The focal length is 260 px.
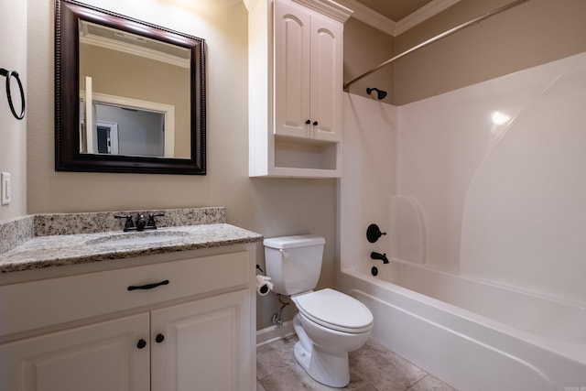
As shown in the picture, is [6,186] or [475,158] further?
[475,158]

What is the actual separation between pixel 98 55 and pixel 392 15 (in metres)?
2.36

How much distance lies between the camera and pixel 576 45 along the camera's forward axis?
5.13 ft

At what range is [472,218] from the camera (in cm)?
201

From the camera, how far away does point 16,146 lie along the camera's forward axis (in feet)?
3.55

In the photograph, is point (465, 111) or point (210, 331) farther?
point (465, 111)

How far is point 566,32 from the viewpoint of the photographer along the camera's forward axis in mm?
1604

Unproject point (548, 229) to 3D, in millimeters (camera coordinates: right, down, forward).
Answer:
(1633, 217, 1653)

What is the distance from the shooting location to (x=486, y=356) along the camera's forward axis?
4.12 ft

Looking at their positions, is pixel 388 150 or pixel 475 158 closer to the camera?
pixel 475 158

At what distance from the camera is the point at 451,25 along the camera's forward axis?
84.1 inches

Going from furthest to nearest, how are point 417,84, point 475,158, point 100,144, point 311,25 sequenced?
point 417,84 > point 475,158 > point 311,25 > point 100,144

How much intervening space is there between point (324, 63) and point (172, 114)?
1031 mm

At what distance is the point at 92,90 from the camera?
51.5 inches

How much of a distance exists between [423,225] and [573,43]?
1507mm

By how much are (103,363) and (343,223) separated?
5.52ft

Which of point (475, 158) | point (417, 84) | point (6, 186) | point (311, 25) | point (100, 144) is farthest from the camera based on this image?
point (417, 84)

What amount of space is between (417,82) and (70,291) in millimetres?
2775

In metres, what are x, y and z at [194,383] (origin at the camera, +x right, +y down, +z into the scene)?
(-0.40, 0.77, 1.06)

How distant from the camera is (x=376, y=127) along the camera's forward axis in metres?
2.35

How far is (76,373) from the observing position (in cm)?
85

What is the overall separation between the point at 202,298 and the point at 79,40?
4.55 ft

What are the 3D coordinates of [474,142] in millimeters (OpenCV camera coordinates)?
(1405, -411, 1996)
